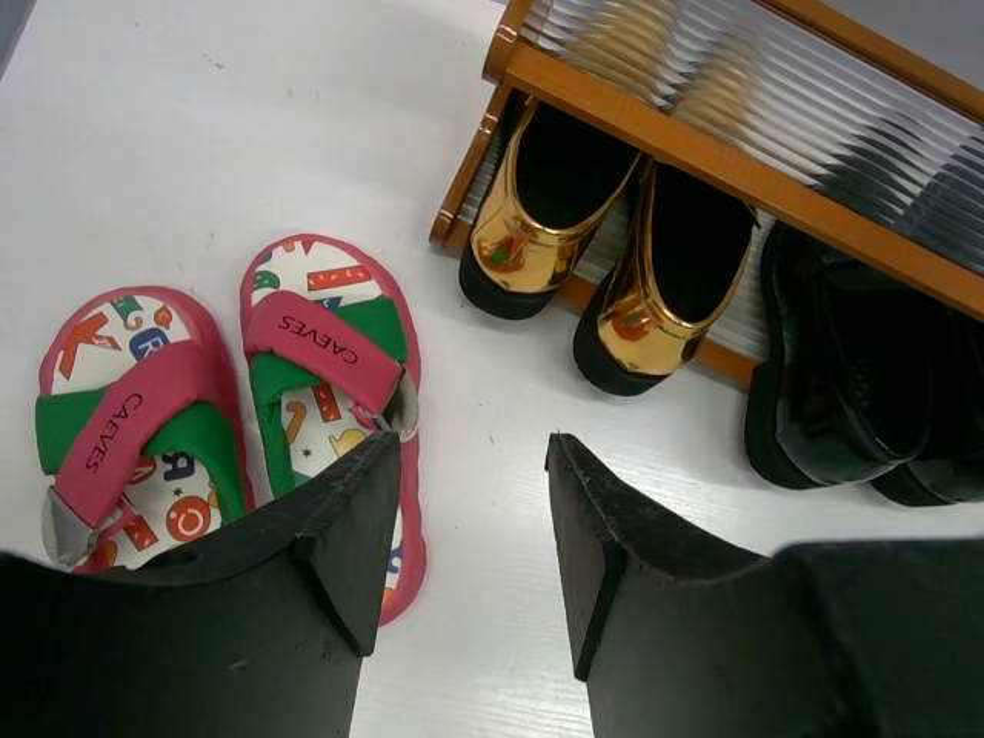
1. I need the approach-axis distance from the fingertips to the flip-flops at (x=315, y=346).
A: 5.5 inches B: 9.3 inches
A
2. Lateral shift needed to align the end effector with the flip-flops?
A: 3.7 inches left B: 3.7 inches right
A
